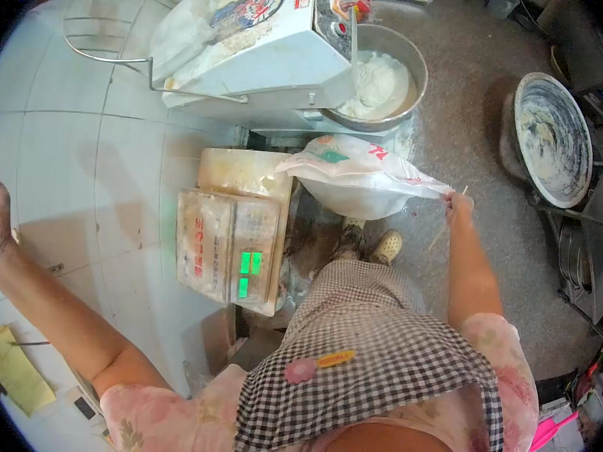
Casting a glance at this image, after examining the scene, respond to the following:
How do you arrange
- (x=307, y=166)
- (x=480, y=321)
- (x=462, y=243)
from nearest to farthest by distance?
(x=480, y=321) → (x=462, y=243) → (x=307, y=166)

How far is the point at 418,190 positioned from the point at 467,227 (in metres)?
0.183

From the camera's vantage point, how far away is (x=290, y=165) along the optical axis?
0.554 meters

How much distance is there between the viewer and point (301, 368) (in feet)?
0.698

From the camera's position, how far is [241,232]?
62.2 cm

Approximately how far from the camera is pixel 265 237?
0.651m

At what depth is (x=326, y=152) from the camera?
702 mm

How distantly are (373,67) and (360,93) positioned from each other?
132mm

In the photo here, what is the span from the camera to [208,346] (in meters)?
0.964

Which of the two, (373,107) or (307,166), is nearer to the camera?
(307,166)

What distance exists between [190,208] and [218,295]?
273mm

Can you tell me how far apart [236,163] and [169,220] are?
32.4cm

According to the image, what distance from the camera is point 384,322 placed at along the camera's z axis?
0.262 meters

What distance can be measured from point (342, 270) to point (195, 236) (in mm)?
463

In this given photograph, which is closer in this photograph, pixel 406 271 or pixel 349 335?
pixel 349 335

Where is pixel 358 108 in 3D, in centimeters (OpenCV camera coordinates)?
(20.7, -43.4, 75.5)

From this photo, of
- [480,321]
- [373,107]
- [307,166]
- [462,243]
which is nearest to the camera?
[480,321]

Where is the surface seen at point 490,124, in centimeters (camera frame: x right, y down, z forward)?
(98.4, -54.1, 82.5)

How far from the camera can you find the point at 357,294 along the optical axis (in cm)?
59.5

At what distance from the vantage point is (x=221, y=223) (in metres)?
0.608

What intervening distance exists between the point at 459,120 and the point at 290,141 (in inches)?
35.94

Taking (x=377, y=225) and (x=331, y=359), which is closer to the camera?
(x=331, y=359)

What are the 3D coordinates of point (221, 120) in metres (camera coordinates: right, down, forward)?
(-0.334, -0.435, 0.846)
